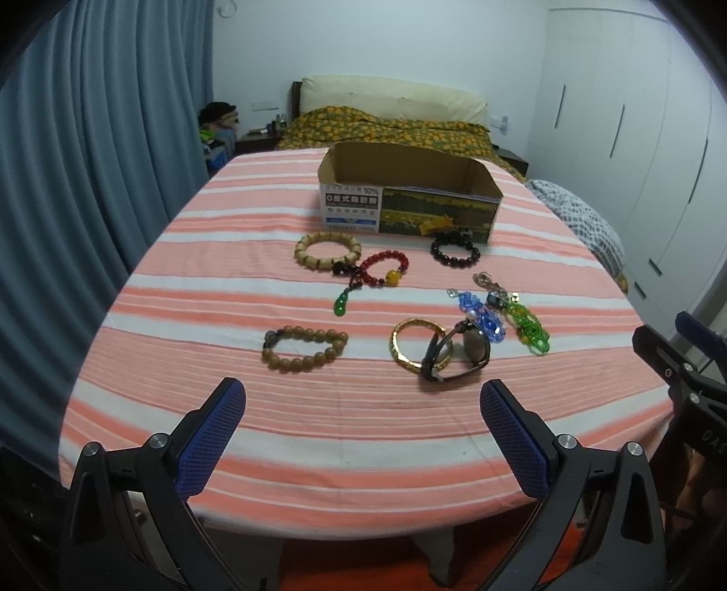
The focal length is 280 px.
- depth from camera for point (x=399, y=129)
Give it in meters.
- 1.943 meters
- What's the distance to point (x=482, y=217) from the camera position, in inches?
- 15.6 inches
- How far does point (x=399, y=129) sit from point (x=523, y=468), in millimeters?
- 2376 millimeters
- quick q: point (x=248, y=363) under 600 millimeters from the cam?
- yes
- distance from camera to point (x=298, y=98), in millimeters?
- 1923 millimeters
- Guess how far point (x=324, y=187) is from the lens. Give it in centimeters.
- 37.8 centimeters
